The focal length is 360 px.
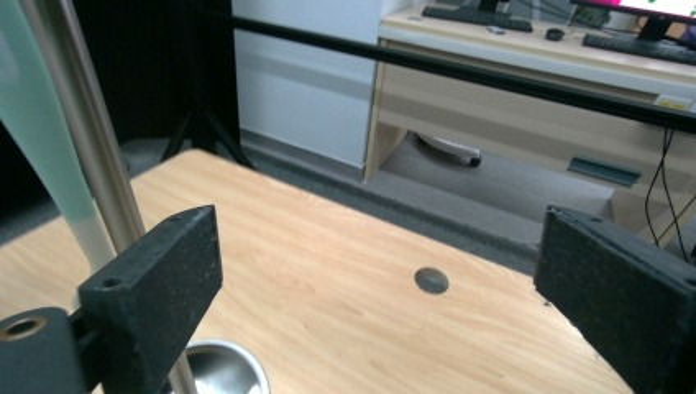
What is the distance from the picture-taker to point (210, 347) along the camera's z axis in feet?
1.314

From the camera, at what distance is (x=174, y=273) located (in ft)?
0.242

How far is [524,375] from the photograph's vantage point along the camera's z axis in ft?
1.341

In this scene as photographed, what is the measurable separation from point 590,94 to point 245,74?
144.3 centimetres

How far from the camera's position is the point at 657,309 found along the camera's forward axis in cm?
6.2

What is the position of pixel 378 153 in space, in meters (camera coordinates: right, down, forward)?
(0.155, -0.215, 1.787)

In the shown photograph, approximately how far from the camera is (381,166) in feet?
6.251

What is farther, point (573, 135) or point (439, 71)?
point (573, 135)

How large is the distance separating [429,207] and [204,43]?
1.247 meters

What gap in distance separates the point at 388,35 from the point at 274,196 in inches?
38.77

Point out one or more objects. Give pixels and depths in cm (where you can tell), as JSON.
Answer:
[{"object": "green handle", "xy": [41, 155]}, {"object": "pole", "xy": [91, 155], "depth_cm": 17.2}]

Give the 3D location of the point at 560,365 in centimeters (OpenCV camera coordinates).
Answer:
(25.5, 20.1, 42.2)

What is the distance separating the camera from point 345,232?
0.582 metres

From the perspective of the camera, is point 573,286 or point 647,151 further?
point 647,151

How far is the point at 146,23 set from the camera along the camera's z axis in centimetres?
152.6

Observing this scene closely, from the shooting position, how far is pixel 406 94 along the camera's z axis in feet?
4.814

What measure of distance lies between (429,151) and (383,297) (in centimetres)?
170.2

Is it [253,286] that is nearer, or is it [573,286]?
[573,286]
